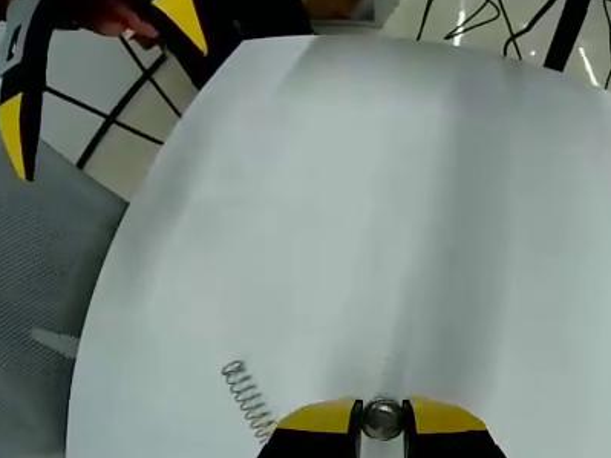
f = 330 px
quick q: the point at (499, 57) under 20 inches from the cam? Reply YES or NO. YES
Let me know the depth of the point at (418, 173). Depth: 8.9 inches.
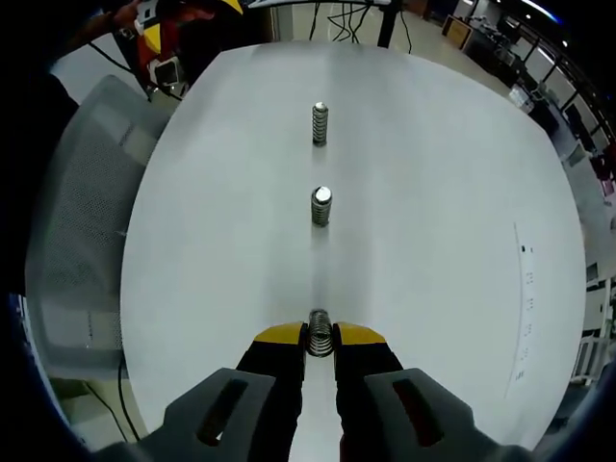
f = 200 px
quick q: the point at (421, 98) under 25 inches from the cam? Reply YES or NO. YES
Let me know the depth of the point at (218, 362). Depth: 6.1 inches.
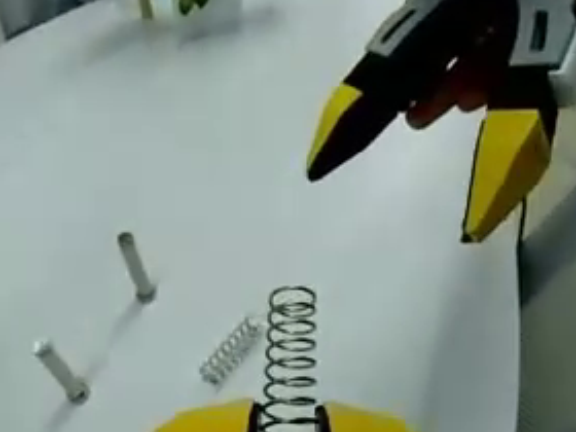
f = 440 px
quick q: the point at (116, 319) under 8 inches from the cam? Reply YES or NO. NO
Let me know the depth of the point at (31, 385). Depth: 9.4 inches.
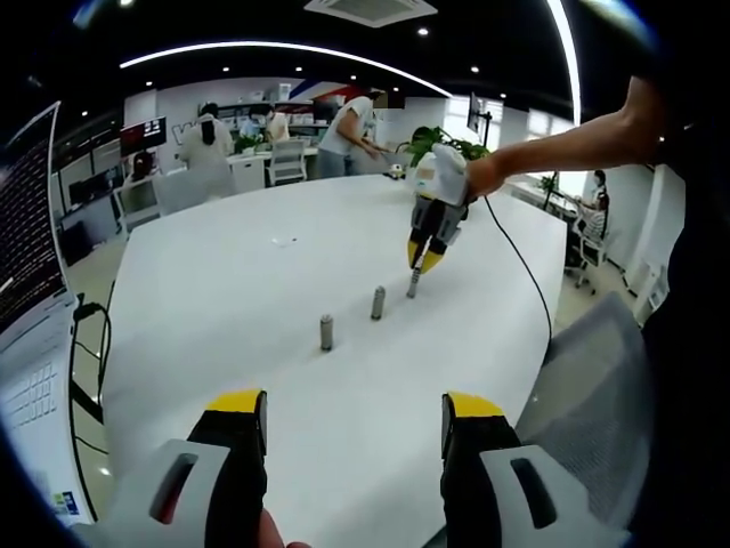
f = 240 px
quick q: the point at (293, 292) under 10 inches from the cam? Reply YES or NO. NO
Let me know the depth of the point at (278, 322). Depth: 13.6 inches.
